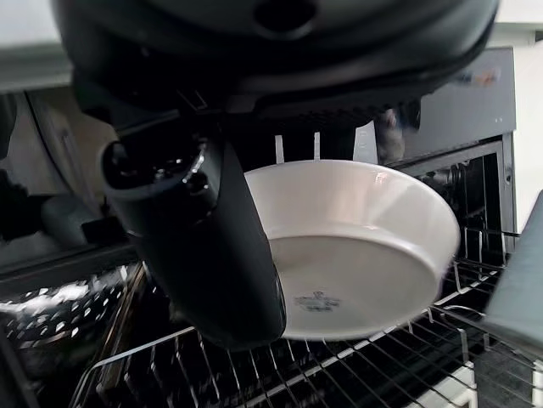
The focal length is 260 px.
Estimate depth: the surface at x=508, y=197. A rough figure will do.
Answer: 32 cm
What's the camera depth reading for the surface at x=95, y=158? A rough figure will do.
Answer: 16 cm
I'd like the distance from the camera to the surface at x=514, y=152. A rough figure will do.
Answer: 31 cm
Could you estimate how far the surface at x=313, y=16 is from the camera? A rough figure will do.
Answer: 4 cm
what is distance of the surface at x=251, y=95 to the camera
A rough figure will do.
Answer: 5 cm
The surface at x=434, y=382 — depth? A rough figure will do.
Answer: 27 cm
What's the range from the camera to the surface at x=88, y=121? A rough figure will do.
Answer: 15 cm
